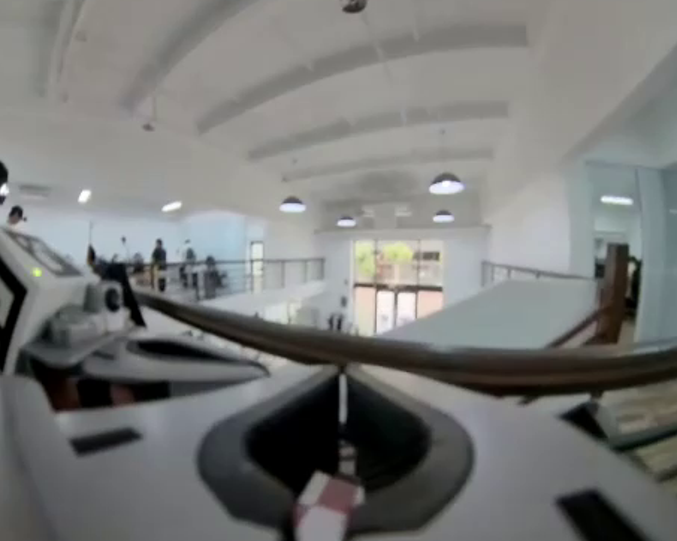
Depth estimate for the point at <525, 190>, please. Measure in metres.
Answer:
2.88 meters.
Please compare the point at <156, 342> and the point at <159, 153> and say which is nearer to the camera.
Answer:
The point at <156, 342>.
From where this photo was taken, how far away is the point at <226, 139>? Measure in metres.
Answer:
4.49 meters.
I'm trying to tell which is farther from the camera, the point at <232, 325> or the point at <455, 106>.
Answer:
The point at <455, 106>.
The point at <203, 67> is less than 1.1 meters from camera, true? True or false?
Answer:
False.
